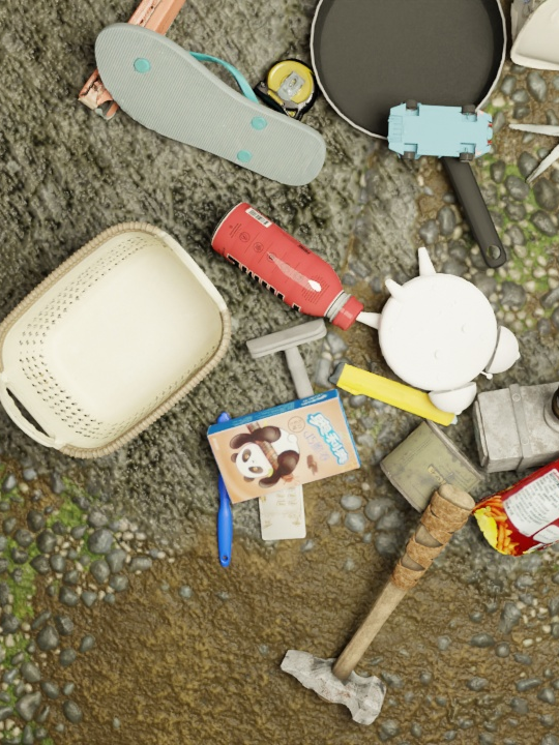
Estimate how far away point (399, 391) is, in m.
1.058
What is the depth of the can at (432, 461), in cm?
103.6
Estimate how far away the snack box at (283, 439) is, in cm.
105.1
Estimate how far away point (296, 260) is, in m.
0.996
